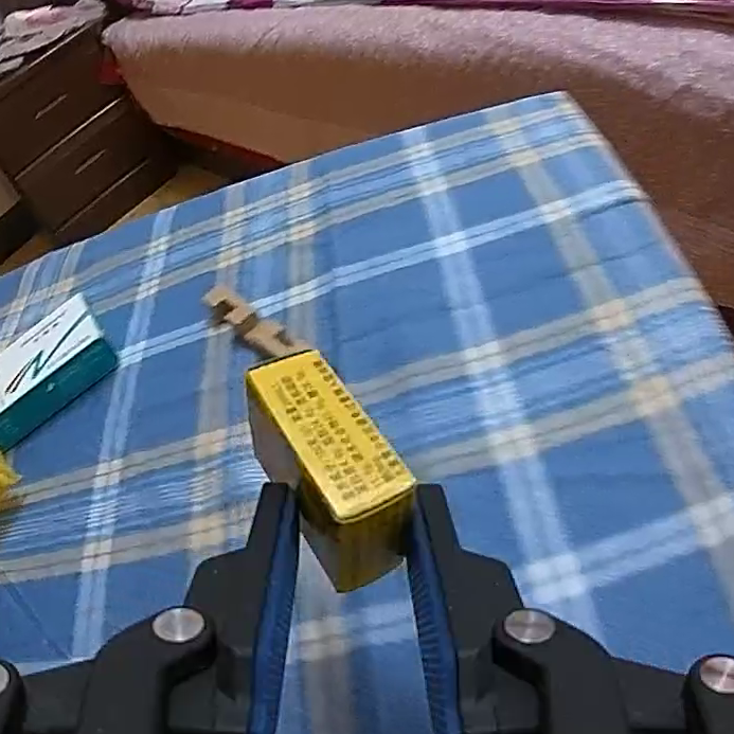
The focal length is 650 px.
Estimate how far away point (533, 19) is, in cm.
64.8
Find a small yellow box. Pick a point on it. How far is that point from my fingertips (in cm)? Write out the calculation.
Where the fingertips would meet: at (353, 520), depth ≈ 12.9 cm
Small yellow box: at (319, 443), depth ≈ 11.5 cm
Forward = object depth − fingertip depth = 11.5 − 12.9 = -1.4 cm
Right of the fingertips ≈ -0.6 cm
Down from the fingertips ≈ -1.8 cm
Total distance = √(forward² + right² + down²) = √((-1.4)² + (-0.6)² + (-1.8)²) = 2.4 cm
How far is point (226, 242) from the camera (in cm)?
33.3
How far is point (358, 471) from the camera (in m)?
0.110
